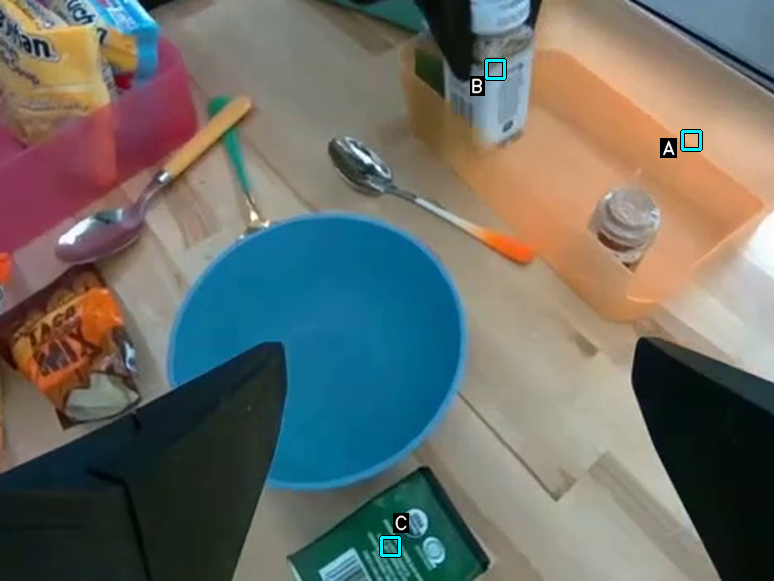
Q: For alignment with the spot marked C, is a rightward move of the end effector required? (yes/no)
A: no
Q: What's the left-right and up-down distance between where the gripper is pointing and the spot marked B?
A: 0.032 m to the right and 0.058 m up
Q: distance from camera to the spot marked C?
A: 0.260 m
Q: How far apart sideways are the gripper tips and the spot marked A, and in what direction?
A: 0.204 m to the right
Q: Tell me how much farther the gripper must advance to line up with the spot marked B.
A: 0.249 m
